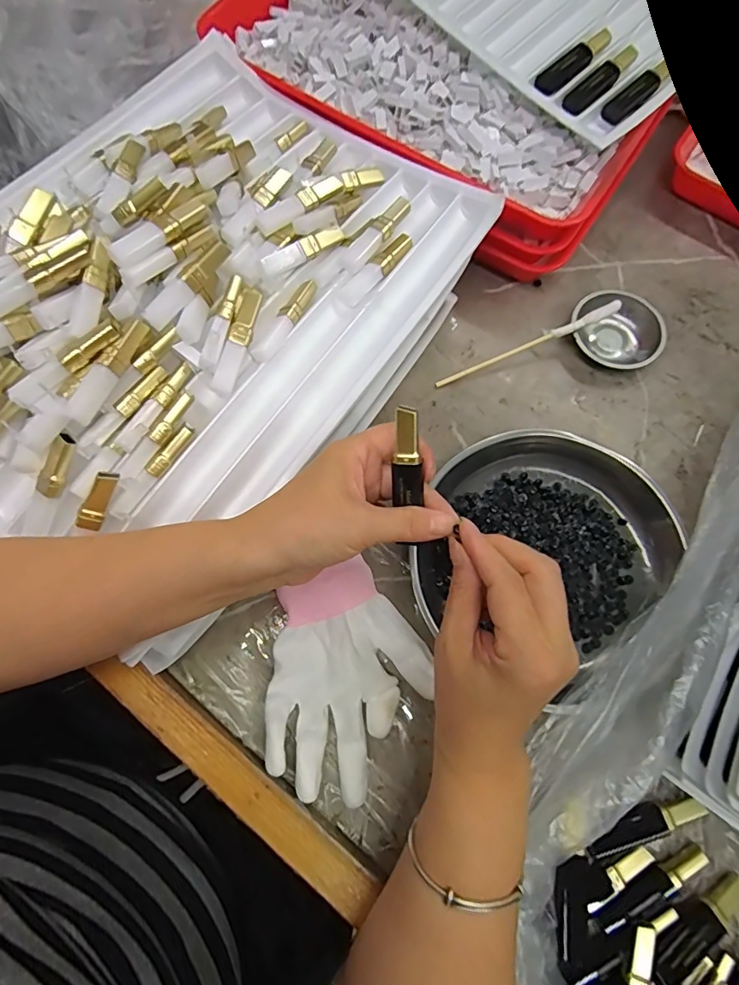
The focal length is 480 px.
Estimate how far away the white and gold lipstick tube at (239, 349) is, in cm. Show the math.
Edge pixels: (255, 289), (218, 395)
Physical span ≈ 7.8 cm
Span in the image = sqrt((255 - 218)^2 + (395 - 289)^2) = 112 px
Distance = focal length * physical span / span in the image = 480 * 7.8 / 112 = 33.4 cm
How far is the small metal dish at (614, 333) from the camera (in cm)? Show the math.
Edge pixels: (571, 335), (667, 335)
Physical span ≈ 8.6 cm
Span in the image = 667 - 571 = 96 px
Distance = focal length * physical span / span in the image = 480 * 8.6 / 96 = 43.0 cm
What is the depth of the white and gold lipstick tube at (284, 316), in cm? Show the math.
Edge pixels: (314, 281), (256, 362)
Physical span ≈ 7.1 cm
Span in the image = sqrt((314 - 256)^2 + (362 - 281)^2) = 100 px
Distance = focal length * physical span / span in the image = 480 * 7.1 / 100 = 34.1 cm
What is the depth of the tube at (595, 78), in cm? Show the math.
Edge pixels: (565, 111), (635, 50)
Physical span ≈ 8.1 cm
Span in the image = sqrt((635 - 565)^2 + (111 - 50)^2) = 93 px
Distance = focal length * physical span / span in the image = 480 * 8.1 / 93 = 41.8 cm
